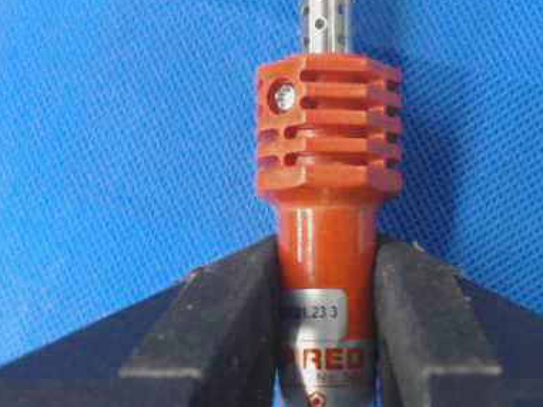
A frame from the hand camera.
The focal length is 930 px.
The point at (214, 325) vs the point at (150, 111), which is nearer the lens?
(A) the point at (150, 111)
(B) the point at (214, 325)
B
If I'm looking through this camera, how far away is the ribbed collar @ (327, 143)?
(A) 14.6 cm
(B) 21.1 cm
A
At what distance from the camera does the point at (171, 325) appear?
(A) 10.3 cm
(B) 1.0 cm
(C) 2.2 cm
(D) 4.7 cm
A
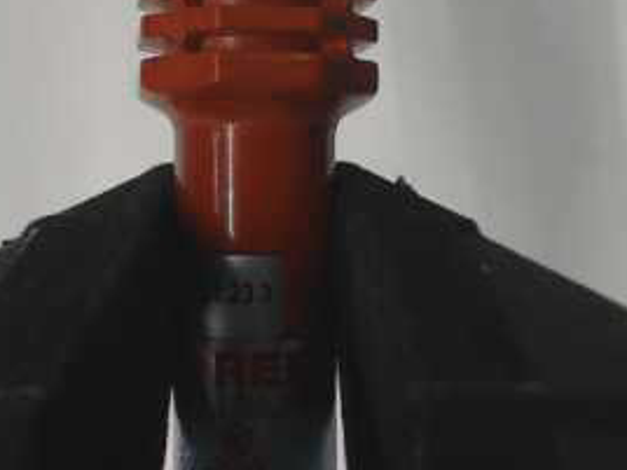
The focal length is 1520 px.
The point at (497, 464) vs the point at (361, 83), which is nearer the lens?
(A) the point at (361, 83)
(B) the point at (497, 464)
B
If I'm looking through this camera, how far away is the soldering iron @ (253, 45)?
(A) 32.4 cm
(B) 156.5 cm
(C) 71.2 cm
(D) 14.7 cm
D
At what distance from the camera does the point at (136, 129) appear?
(A) 80.7 cm
(B) 41.5 cm
(C) 11.0 cm
(D) 21.3 cm
D
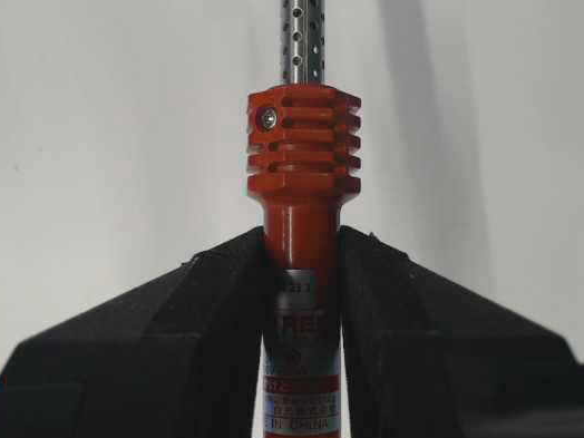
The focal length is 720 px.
The soldering iron @ (301, 142) vs the point at (346, 220), which is nearer the lens?
(A) the point at (346, 220)
(B) the soldering iron @ (301, 142)
B
If I'm looking through this camera, how far away is the point at (27, 323)?
(A) 22.3 cm
(B) 15.2 cm
(C) 10.3 cm
(D) 7.0 cm
A
At what distance from the camera does the point at (417, 371) appear?
(A) 7.6 cm
(B) 4.9 cm
(C) 11.7 cm
(D) 3.2 cm
A
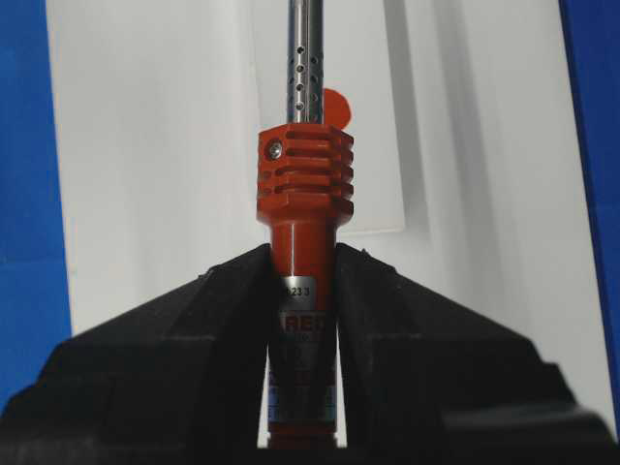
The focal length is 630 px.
The soldering iron @ (302, 180) vs the point at (148, 63), which is nearer the lens?
(A) the point at (148, 63)
(B) the soldering iron @ (302, 180)
B
If I'm looking through this camera, how far away is the point at (367, 235)?
(A) 26.9 cm
(B) 125.9 cm
(C) 75.2 cm
(D) 45.0 cm
A
At what distance from the camera does the point at (385, 212) appear?
(A) 25.6 cm
(B) 51.6 cm
A
